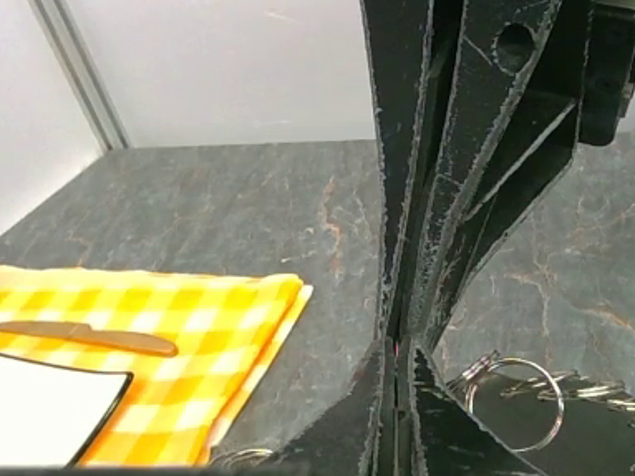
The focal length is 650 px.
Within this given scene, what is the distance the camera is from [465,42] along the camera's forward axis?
127 millimetres

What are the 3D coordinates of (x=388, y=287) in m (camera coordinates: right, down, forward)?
(0.017, 0.011, 0.149)

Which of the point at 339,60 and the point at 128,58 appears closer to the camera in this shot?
the point at 339,60

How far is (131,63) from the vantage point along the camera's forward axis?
2.903 ft

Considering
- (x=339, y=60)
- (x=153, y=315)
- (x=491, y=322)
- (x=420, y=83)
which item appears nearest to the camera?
(x=420, y=83)

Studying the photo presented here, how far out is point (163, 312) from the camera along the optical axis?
0.561 metres

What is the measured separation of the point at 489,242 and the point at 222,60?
705 mm

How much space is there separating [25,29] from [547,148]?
0.826 meters

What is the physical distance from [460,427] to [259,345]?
1.294 ft

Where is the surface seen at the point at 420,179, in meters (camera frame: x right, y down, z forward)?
(0.023, -0.013, 0.143)

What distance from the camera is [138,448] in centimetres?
43.4

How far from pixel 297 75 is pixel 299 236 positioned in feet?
0.860

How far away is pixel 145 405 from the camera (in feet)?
1.547

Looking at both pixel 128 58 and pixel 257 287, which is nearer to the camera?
pixel 257 287

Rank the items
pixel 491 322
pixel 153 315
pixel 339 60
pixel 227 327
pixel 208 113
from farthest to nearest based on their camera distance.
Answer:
pixel 208 113 → pixel 339 60 → pixel 153 315 → pixel 227 327 → pixel 491 322

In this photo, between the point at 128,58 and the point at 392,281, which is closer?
the point at 392,281

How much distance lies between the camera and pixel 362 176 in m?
0.686

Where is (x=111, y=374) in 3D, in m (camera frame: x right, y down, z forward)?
(-0.145, 0.097, 0.481)

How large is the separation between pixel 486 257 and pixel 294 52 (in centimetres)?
64.8

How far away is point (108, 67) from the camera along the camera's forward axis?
0.903m

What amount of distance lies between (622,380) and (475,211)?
0.288 metres

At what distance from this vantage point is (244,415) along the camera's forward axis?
0.445 metres

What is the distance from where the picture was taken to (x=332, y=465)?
3.14 inches
